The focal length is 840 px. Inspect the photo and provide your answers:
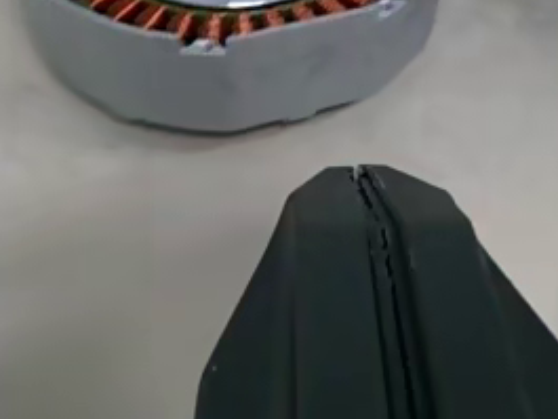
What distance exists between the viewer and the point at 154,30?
0.491 feet

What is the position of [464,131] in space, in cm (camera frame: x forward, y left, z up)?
(16.4, -3.7, 1.6)

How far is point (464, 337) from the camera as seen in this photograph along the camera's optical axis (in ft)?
0.218

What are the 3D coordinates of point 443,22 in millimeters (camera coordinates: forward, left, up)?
(183, -37, 42)

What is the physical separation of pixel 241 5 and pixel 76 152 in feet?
0.140

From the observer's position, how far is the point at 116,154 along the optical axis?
160 mm

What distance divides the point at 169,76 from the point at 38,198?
0.110 ft

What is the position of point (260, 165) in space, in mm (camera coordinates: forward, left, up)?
(159, 4, 9)

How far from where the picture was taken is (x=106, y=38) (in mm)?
145

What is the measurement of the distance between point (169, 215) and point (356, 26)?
48 mm

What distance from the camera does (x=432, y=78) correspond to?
0.173 m

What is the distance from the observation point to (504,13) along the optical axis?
185mm

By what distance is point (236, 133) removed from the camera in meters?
0.163

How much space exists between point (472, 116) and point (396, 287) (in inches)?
4.04

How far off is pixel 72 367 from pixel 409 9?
0.087 metres

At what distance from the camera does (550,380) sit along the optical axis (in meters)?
0.067

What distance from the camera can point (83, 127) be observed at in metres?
0.164

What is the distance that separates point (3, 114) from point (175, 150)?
0.120 ft
